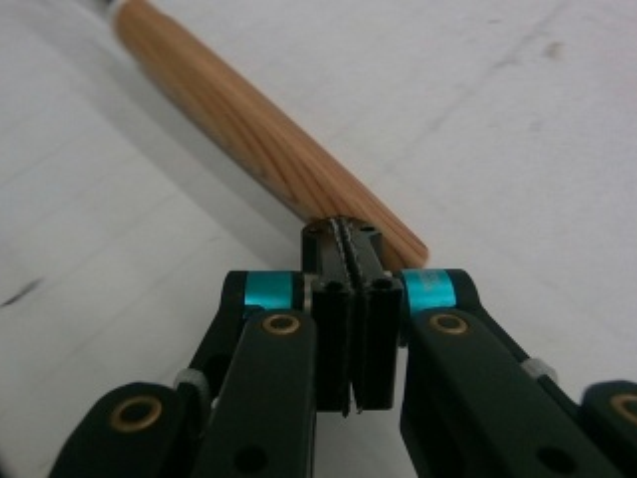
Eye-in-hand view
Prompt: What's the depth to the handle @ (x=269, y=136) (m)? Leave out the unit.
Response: 0.101

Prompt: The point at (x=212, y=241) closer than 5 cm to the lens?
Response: no

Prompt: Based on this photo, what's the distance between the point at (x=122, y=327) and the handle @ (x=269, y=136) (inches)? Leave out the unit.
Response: 2.4

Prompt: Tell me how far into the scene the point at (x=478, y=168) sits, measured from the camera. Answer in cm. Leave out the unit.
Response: 13.7

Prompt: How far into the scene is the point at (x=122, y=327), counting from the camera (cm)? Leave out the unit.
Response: 10.5

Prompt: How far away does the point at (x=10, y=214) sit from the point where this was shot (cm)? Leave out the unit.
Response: 11.8

